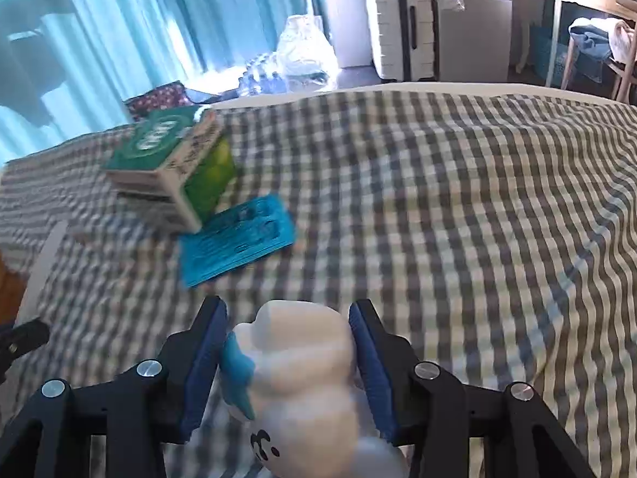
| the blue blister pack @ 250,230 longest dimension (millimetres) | 101 |
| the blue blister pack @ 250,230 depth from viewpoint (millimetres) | 274 |
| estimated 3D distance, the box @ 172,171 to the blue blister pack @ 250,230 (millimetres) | 79 |
